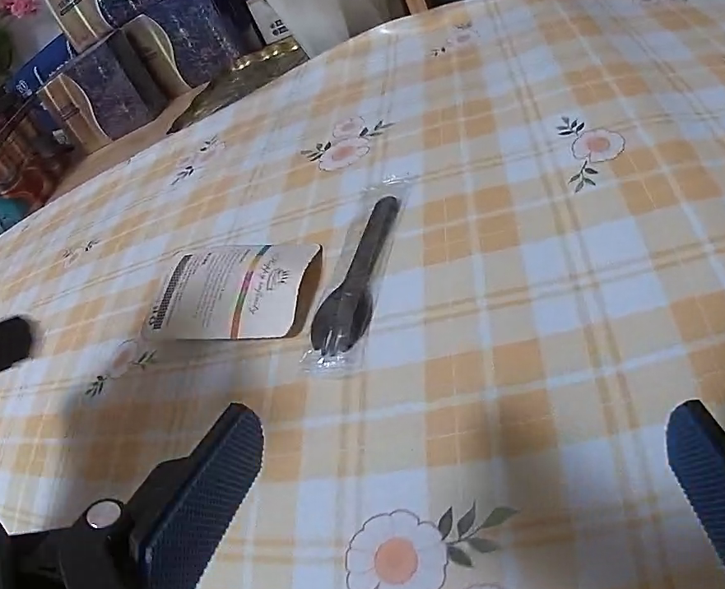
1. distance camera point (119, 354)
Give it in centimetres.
31.4 centimeters
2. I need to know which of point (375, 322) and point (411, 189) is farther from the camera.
Point (411, 189)
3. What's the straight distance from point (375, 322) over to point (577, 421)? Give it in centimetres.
10.5 centimeters
